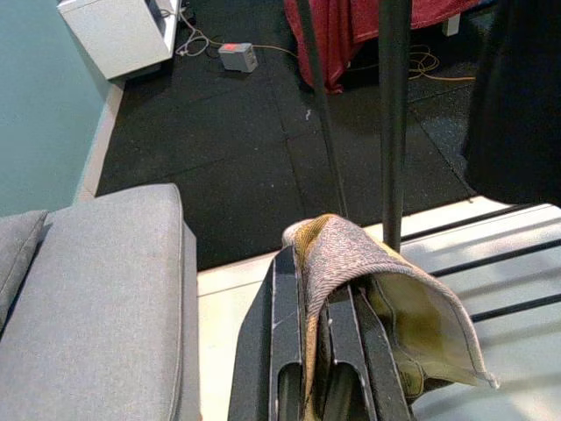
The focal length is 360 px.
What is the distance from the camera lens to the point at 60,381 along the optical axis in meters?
0.60

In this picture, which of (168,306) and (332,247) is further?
(168,306)

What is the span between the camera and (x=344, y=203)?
2.420ft

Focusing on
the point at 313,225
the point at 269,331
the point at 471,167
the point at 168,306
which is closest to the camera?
the point at 269,331

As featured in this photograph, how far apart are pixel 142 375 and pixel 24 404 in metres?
0.20

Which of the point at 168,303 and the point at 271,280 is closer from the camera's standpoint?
the point at 271,280

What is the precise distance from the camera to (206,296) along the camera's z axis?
3.386 ft

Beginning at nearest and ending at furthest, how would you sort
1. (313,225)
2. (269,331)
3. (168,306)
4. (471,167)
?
(269,331)
(313,225)
(471,167)
(168,306)

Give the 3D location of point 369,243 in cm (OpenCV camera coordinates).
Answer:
(2.1, 0.8, 8.8)

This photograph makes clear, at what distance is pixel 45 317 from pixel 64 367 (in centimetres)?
12.7

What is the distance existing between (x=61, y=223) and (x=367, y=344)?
936 millimetres

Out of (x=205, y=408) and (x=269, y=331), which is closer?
(x=269, y=331)

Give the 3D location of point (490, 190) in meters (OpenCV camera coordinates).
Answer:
(0.273, -0.025, 0.469)

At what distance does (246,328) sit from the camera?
78mm

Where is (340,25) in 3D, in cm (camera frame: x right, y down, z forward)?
(18.8, -61.4, 118.1)

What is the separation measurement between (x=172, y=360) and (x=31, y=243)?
0.42 metres

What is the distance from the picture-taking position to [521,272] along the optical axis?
851mm

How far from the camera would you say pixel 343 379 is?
0.221 feet

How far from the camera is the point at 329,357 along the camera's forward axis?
69 mm

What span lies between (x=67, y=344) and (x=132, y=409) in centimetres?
18.4

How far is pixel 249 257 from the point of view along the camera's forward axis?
1.06 m

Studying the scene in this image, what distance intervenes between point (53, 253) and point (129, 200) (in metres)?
0.20

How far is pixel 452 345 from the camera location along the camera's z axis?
0.09 meters
